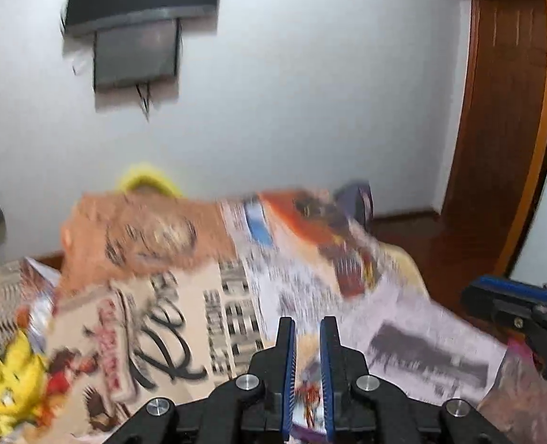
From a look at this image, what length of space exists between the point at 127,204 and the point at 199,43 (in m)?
0.952

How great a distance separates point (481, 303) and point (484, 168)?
205.9cm

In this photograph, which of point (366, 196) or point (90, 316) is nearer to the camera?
point (90, 316)

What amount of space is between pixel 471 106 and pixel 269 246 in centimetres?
191.8

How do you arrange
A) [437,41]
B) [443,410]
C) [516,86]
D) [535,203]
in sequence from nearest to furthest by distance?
[443,410]
[535,203]
[516,86]
[437,41]

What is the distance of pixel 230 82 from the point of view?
4.291 feet

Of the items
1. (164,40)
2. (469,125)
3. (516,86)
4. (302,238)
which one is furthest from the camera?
(469,125)

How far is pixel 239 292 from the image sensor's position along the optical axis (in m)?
0.433

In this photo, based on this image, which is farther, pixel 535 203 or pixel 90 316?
pixel 535 203

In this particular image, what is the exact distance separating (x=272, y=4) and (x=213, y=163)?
0.892 meters

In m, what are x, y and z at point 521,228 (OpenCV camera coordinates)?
(1.015, -0.004, 0.888)

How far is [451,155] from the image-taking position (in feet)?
6.225

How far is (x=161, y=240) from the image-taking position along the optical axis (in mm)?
614

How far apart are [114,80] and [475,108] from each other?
7.167 ft

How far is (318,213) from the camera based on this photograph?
81.7 cm

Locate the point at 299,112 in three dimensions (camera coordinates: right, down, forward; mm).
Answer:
(124, -587, 1488)

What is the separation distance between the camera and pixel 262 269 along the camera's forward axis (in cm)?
49.0

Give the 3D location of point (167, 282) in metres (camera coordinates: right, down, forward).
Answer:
(-0.190, 0.103, 0.490)

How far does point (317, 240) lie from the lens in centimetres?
72.5

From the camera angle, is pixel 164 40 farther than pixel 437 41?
No

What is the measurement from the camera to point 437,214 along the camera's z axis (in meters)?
2.135

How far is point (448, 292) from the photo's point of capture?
1.370m

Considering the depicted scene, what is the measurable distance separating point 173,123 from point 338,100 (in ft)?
2.927
